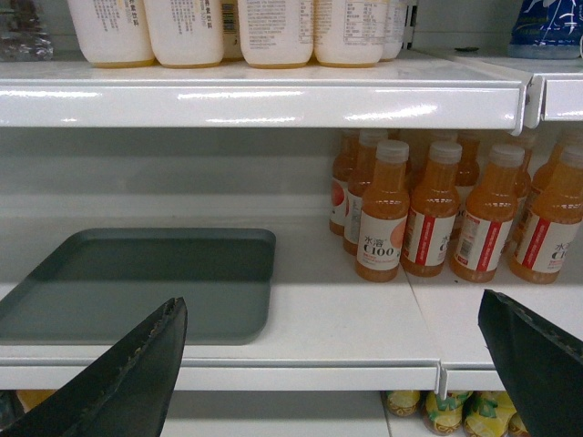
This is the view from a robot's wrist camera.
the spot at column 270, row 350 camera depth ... 41.6 centimeters
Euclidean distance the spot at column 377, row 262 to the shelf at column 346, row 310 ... 8.7 centimeters
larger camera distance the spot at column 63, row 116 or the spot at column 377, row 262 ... the spot at column 377, row 262
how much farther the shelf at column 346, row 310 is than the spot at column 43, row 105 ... 22.2 centimeters
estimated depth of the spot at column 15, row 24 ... 37.9 centimeters
